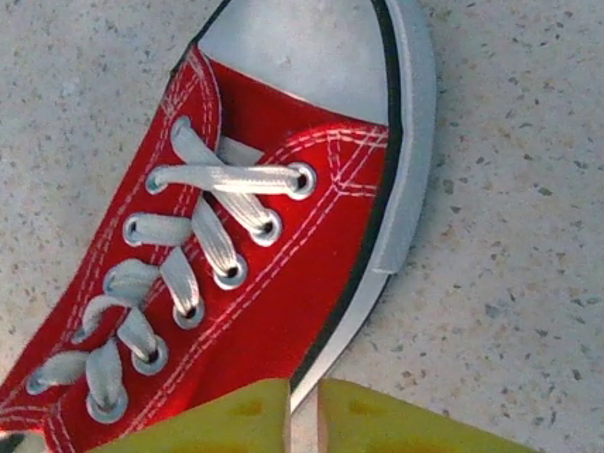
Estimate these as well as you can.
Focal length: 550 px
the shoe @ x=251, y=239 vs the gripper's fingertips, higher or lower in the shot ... Higher.
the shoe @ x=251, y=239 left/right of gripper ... Left.
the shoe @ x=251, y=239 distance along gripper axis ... 6.5 centimeters.
